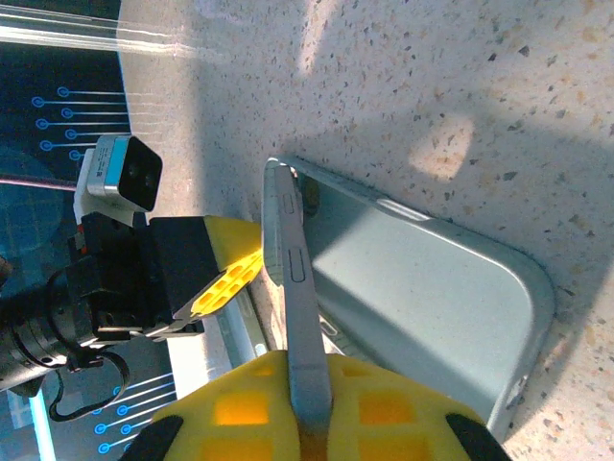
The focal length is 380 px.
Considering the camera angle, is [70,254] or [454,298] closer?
[454,298]

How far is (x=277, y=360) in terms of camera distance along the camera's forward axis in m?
0.09

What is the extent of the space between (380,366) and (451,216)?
0.08 meters

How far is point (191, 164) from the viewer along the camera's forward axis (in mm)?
361

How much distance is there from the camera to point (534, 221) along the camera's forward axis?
0.321 ft

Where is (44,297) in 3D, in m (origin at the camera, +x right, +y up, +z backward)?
(-0.155, -0.037, -0.218)

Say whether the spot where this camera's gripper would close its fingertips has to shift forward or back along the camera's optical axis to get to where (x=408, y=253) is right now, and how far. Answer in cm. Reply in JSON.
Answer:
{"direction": "forward", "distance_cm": 4.4}

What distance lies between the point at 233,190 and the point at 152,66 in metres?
0.27

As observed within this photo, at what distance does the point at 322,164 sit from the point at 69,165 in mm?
643

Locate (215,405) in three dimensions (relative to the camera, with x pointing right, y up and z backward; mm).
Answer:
(-17, -32, -69)

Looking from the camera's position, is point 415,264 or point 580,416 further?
point 415,264

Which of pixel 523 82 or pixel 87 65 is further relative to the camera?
pixel 87 65

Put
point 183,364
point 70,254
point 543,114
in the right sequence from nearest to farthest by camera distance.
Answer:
point 543,114 → point 70,254 → point 183,364

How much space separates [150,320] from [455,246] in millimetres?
170

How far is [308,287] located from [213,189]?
24.1 centimetres

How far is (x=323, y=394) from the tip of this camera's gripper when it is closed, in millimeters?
23

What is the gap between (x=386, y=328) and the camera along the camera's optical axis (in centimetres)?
15.4

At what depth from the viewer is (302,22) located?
172 millimetres

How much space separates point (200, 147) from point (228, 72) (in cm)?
9.2

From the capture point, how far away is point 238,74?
23.9cm

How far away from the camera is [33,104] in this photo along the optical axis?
62.5 centimetres

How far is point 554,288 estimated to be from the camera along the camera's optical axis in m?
0.10

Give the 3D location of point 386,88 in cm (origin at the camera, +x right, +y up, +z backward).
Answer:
(2.8, 5.2, -13.5)

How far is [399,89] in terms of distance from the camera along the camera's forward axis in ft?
0.42

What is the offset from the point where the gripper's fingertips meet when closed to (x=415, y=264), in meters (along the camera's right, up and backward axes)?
(0.037, 0.024, -0.042)

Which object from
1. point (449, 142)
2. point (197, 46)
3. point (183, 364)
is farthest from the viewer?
point (183, 364)

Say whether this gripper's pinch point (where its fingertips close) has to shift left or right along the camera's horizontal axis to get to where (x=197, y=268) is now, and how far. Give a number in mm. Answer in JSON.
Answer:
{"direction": "left", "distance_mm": 63}
